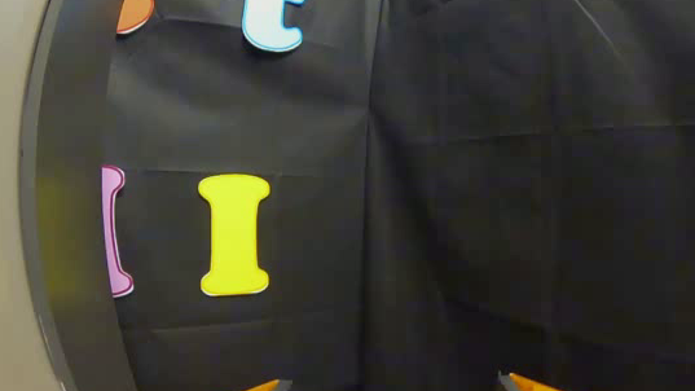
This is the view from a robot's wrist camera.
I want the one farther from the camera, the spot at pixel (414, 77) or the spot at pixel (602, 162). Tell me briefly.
The farther one is the spot at pixel (414, 77).
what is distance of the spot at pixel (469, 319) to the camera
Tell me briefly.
About 817 millimetres.
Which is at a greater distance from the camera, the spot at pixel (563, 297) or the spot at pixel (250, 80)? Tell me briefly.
The spot at pixel (250, 80) sits farther back.
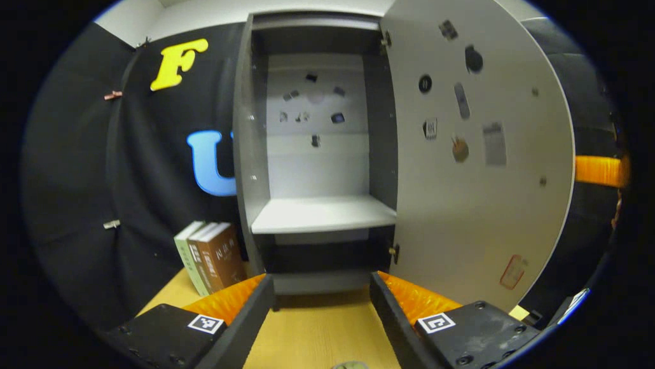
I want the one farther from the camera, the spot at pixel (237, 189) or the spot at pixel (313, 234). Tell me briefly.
The farther one is the spot at pixel (313, 234).
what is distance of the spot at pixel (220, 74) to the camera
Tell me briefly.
About 736 millimetres.
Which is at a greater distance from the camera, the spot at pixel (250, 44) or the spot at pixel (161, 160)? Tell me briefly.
The spot at pixel (161, 160) sits farther back.
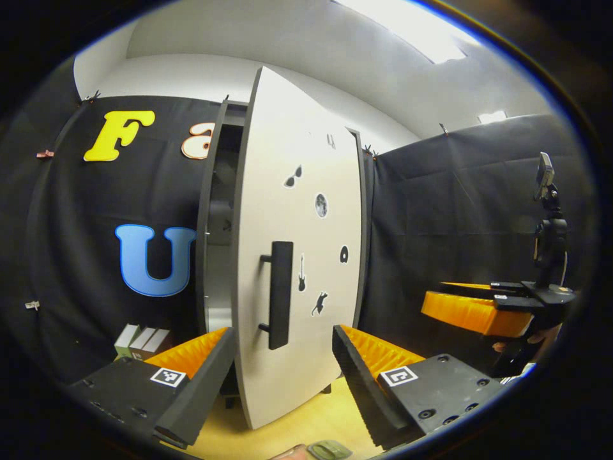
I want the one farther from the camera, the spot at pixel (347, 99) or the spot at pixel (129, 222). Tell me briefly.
The farther one is the spot at pixel (347, 99).
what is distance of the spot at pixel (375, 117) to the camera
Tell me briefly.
About 1724 millimetres.
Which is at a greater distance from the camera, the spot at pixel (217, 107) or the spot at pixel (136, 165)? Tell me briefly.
The spot at pixel (217, 107) sits farther back.
